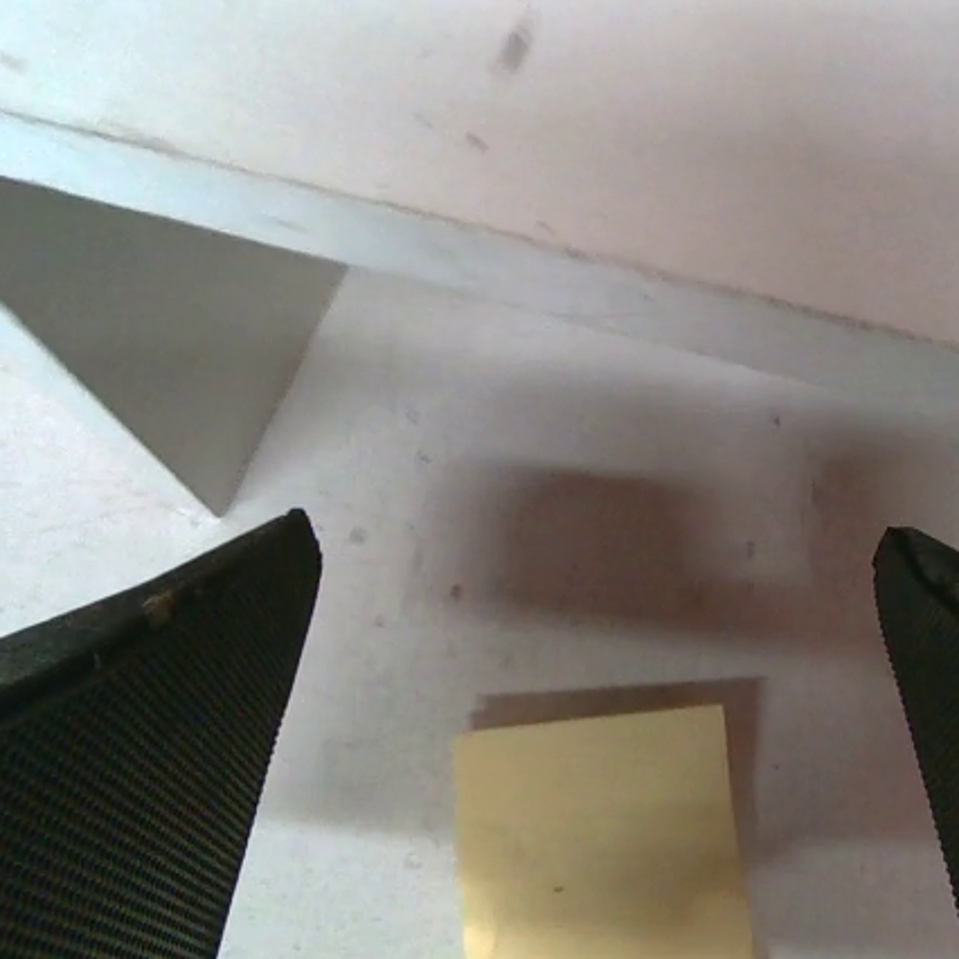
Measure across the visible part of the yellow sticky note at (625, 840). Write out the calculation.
Actual size: about 5.1 cm
Opposite edges: (459, 852), (737, 833)
Apparent size = sqrt((737 - 459)^2 + (852 - 833)^2) = 279 px
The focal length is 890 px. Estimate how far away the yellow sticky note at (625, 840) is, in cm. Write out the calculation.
Distance = focal length * actual size / apparent size = 890 * 5.1 / 279 = 16.3 cm
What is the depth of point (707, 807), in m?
0.165
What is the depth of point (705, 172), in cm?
8.4
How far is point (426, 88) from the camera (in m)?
0.088
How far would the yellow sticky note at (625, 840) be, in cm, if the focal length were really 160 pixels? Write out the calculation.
Distance = focal length * actual size / apparent size = 160 * 5.1 / 279 = 2.9 cm
